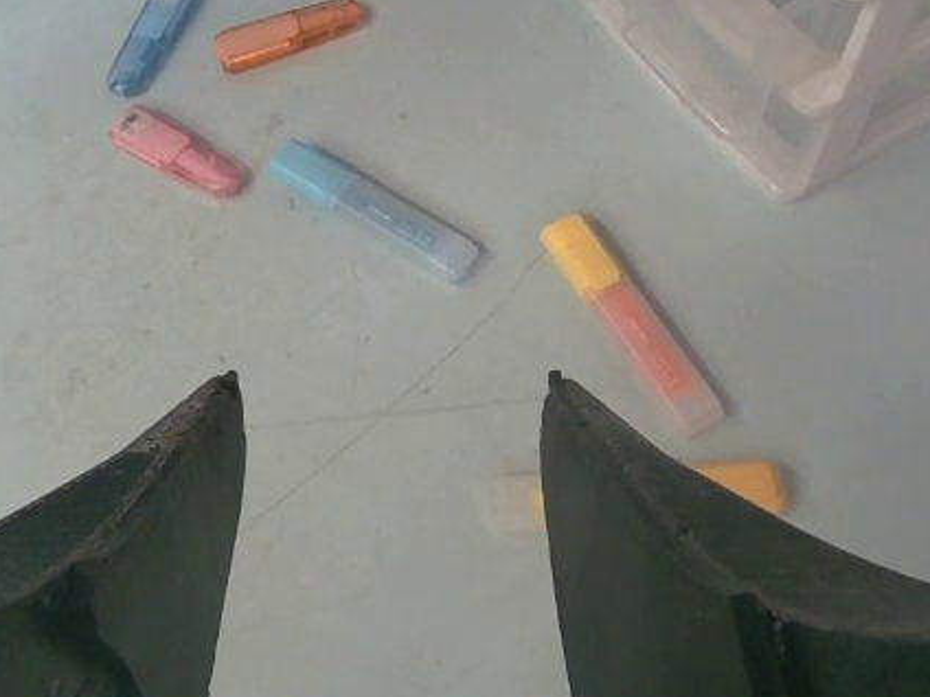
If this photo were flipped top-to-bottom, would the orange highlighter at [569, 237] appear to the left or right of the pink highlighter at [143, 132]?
right
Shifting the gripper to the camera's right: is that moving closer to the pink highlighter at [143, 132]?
no
